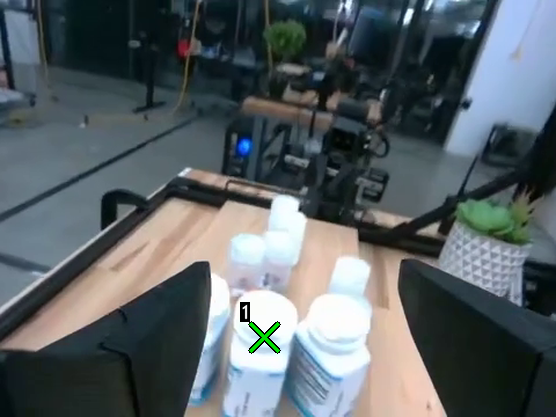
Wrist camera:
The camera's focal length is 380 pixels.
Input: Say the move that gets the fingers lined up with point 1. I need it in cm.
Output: 1.4 centimeters left and 9.3 centimeters down.
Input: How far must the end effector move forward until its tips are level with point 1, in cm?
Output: Close to 9.1 centimeters.
